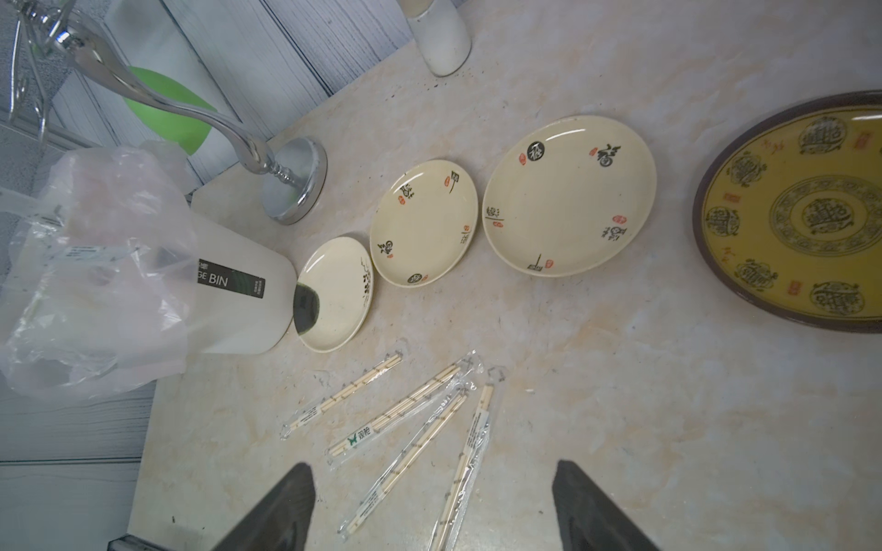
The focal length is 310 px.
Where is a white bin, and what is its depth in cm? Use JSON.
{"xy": [239, 295], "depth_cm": 38.9}
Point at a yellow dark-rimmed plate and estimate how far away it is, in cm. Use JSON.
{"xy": [802, 215], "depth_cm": 20.9}
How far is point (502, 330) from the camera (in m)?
0.303
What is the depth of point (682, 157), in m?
0.256
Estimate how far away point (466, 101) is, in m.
0.390
